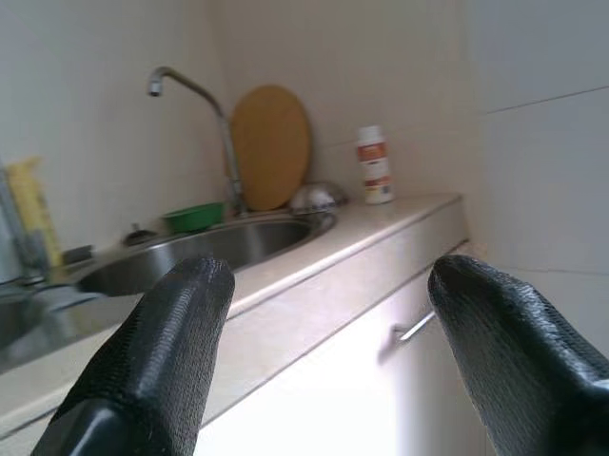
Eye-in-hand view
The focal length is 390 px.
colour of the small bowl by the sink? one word green
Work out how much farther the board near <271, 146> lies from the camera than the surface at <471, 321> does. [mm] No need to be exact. approx. 817 mm
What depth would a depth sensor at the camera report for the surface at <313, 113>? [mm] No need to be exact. approx. 835 mm
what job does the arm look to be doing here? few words working at a kitchen sink counter
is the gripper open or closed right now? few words open, fingers apart
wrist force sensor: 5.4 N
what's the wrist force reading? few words 5.4 N
